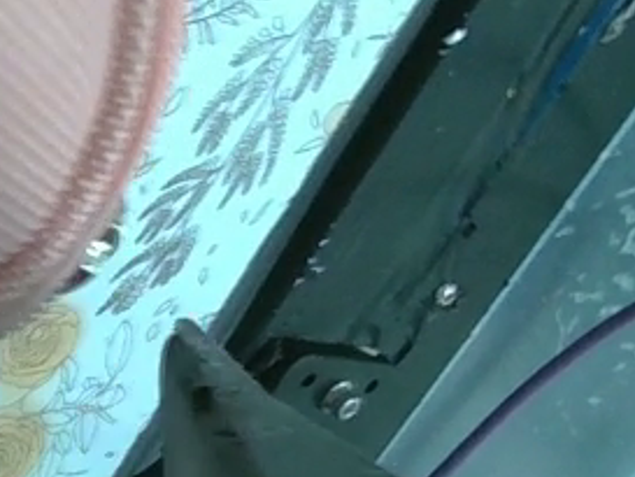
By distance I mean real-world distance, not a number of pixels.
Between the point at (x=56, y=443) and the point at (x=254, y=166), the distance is 9.8cm.
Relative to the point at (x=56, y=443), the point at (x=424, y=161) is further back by 4.3cm.
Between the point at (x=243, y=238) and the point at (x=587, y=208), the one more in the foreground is the point at (x=243, y=238).
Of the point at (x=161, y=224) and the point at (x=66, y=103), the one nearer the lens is the point at (x=66, y=103).
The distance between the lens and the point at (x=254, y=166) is 27.3cm.
